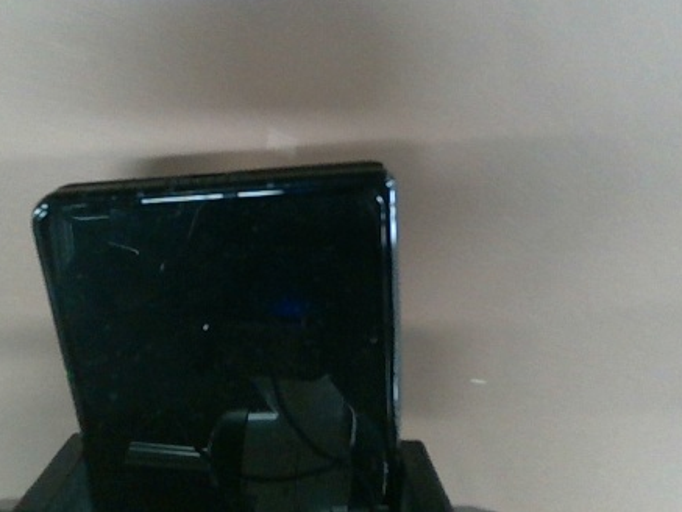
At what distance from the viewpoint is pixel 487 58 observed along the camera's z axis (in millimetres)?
152

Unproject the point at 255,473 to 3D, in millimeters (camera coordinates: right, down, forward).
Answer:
(-20, 49, 136)

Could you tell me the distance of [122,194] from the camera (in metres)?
0.114

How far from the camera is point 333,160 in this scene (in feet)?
0.523

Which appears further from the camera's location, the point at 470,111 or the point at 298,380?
the point at 470,111

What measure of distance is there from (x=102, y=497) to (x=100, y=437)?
17 millimetres

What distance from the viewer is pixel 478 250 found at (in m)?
0.173

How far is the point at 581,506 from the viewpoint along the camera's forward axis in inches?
8.52

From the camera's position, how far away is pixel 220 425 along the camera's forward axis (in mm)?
132

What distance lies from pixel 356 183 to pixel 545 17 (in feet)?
0.238

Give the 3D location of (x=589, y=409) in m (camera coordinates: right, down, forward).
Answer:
(0.079, 0.049, 0.200)

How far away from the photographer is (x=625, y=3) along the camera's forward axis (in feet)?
0.490

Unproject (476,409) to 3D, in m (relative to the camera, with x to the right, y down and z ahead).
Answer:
(0.043, 0.049, 0.196)

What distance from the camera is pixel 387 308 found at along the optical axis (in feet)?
0.410

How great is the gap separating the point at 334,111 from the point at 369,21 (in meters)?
0.023

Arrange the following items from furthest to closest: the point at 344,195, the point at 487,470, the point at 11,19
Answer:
the point at 487,470
the point at 11,19
the point at 344,195

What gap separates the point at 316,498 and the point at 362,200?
0.232 feet

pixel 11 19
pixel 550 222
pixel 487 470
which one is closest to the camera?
pixel 11 19

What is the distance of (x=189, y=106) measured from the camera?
0.493 feet

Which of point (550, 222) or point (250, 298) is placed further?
point (550, 222)

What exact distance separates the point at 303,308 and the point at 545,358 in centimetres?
9.9

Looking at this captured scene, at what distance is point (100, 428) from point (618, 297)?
5.77 inches

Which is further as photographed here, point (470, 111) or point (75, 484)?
point (470, 111)
